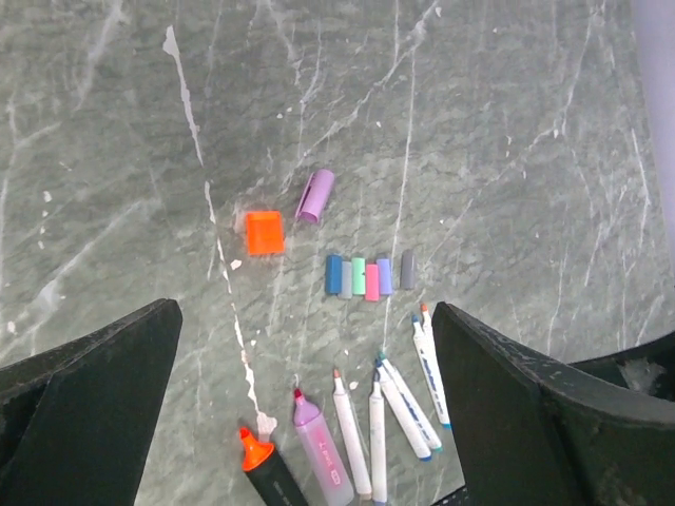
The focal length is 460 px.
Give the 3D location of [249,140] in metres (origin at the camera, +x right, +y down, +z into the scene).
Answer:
(-0.067, -0.086, 0.346)

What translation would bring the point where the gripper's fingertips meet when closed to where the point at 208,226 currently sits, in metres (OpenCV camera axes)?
(-0.084, -0.038, 0.179)

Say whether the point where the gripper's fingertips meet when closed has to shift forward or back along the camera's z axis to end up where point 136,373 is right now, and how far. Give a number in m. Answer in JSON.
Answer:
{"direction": "back", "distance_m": 0.035}

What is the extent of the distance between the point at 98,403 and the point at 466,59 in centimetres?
46.5

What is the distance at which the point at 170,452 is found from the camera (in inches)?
12.13

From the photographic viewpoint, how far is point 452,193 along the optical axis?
442 mm

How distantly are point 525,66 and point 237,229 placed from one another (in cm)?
37.3

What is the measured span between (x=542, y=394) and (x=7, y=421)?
3.36 inches

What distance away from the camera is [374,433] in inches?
14.95

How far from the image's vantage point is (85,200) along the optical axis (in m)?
0.290

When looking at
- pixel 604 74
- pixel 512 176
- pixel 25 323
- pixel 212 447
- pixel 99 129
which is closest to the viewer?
pixel 25 323

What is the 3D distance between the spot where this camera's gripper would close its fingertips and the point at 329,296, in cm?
22.4

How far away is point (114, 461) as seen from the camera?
0.333 ft

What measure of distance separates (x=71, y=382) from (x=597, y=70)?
2.150ft

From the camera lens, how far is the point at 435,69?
1.437 ft

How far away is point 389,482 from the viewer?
39.3cm

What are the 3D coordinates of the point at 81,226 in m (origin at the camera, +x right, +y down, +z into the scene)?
(-0.165, -0.017, 0.288)

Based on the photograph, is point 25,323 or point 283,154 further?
point 283,154

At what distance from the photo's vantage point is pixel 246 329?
338 millimetres

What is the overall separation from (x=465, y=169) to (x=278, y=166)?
0.197 meters

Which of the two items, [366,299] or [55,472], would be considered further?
[366,299]

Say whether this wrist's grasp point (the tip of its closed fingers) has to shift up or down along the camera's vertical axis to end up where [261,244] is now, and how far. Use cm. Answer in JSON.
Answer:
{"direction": "up", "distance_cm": 2.5}

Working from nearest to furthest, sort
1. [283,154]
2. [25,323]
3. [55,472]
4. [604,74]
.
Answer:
[55,472]
[25,323]
[283,154]
[604,74]

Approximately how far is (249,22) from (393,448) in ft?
1.218

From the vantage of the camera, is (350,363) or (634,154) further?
(634,154)

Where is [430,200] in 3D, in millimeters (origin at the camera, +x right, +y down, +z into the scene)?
(87, -49, 428)

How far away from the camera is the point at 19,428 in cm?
7.0
